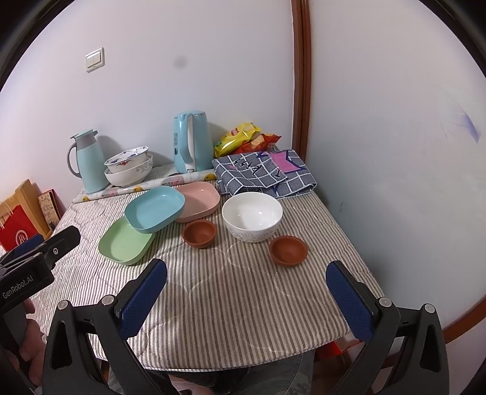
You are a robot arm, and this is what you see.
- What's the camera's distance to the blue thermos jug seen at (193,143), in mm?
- 550 mm.
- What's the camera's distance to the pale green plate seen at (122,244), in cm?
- 37 cm.
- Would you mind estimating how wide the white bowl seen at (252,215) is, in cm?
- 12 cm.
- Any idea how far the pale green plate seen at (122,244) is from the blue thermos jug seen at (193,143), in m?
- 0.37 m.
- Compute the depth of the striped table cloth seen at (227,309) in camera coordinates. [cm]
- 27 cm.
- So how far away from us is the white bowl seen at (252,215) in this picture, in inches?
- 17 in.
